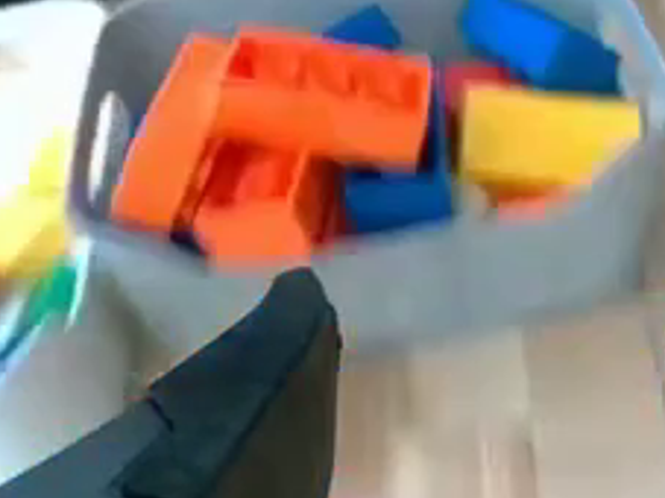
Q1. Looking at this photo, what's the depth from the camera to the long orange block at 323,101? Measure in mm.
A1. 294

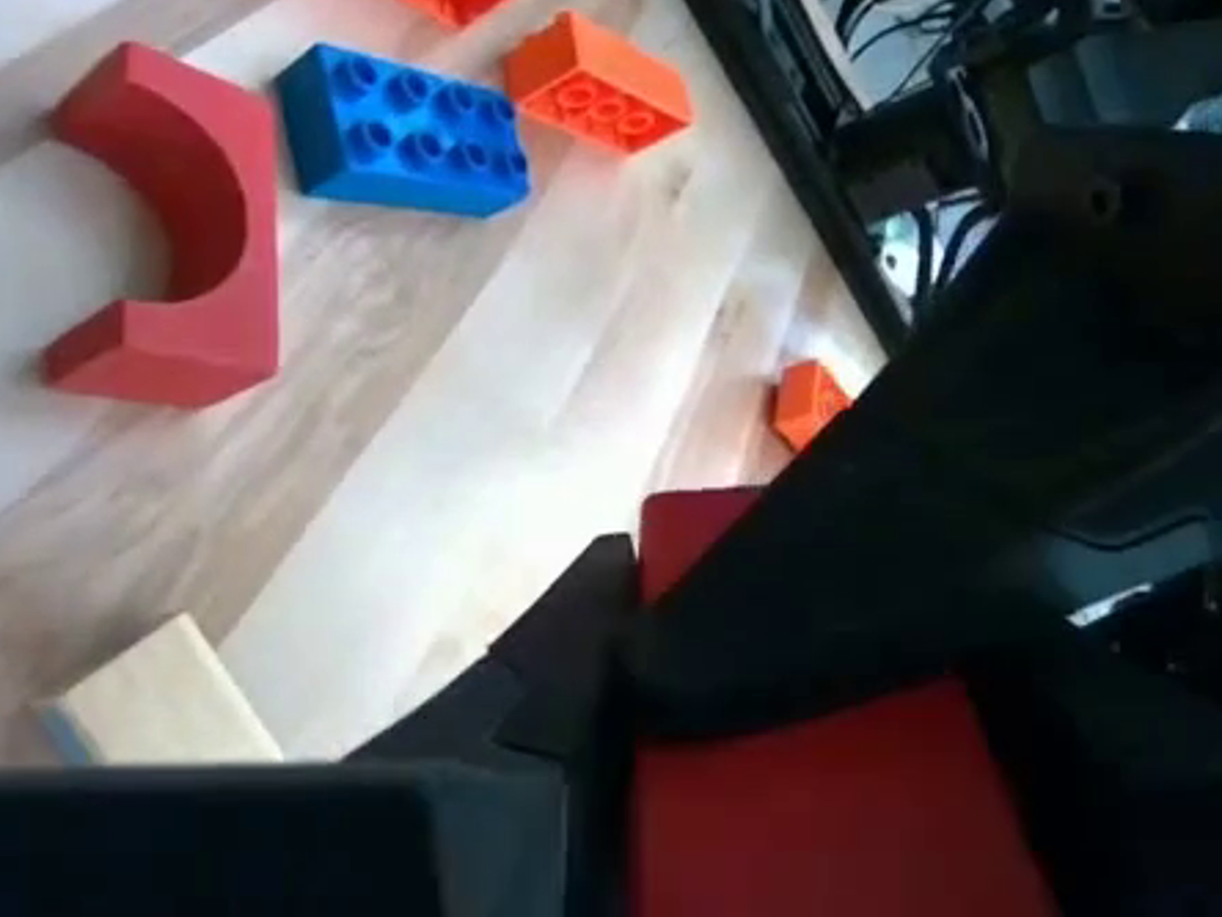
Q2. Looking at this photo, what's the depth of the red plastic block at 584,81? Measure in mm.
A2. 297

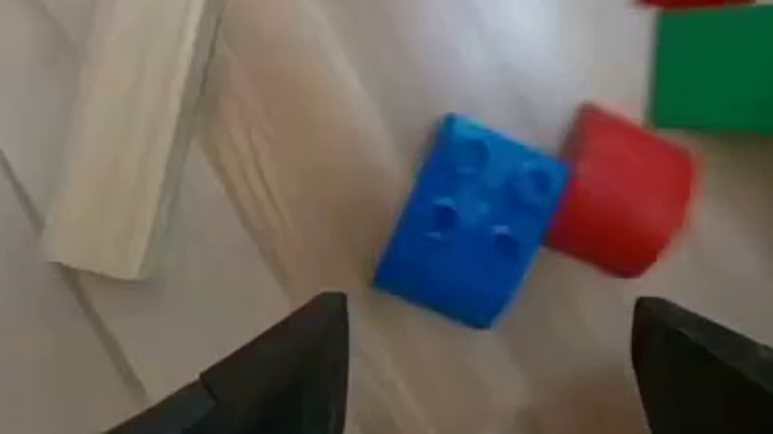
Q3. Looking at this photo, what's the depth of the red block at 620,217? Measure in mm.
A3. 159

